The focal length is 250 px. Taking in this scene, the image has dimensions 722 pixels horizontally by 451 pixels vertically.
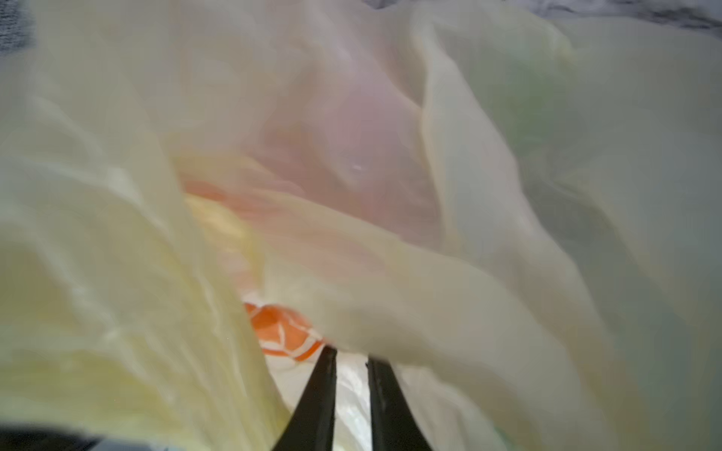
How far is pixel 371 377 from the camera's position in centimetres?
7.8

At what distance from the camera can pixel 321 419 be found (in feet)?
0.206

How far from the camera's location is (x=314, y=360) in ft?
0.497

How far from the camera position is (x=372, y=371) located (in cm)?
8.0

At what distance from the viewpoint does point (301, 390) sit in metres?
0.158

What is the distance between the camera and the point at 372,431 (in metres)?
0.080

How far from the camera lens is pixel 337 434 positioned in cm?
15.1

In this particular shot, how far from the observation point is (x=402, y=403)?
0.067m
